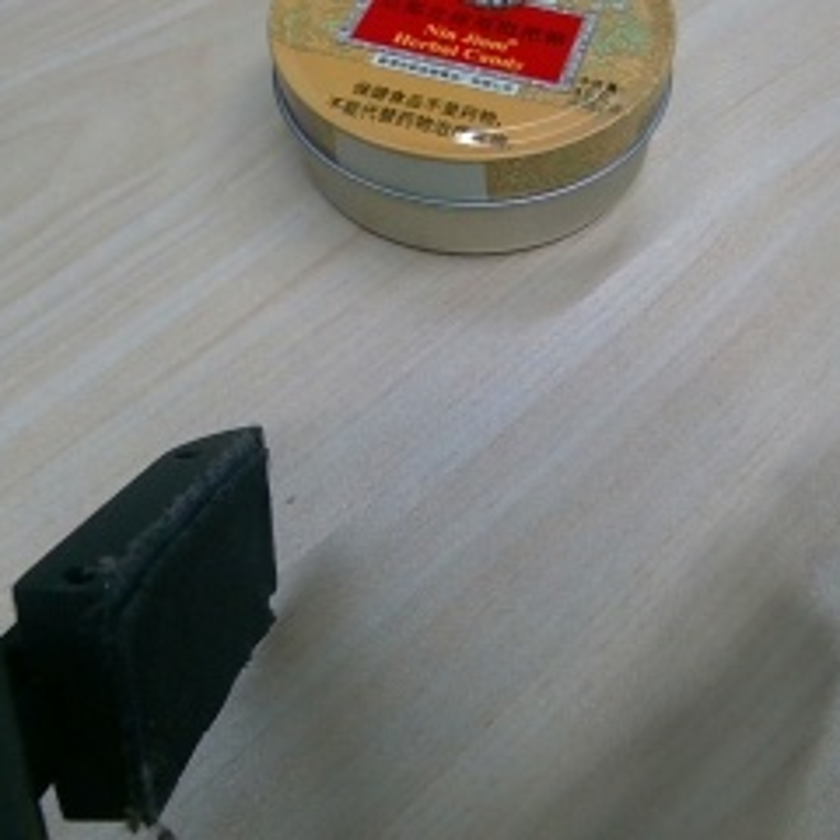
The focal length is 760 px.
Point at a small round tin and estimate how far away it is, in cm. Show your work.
Pixel: (474, 106)
Edge pixels: (292, 126), (652, 126)
Span in pixels = 652 - 292 = 360 px
Real span: about 6.0 cm
Distance from the camera = focal length * real span / span in pixels = 760 * 6.0 / 360 = 12.7 cm
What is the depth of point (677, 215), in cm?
14.1
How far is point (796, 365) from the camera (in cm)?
12.7
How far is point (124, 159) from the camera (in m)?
0.14
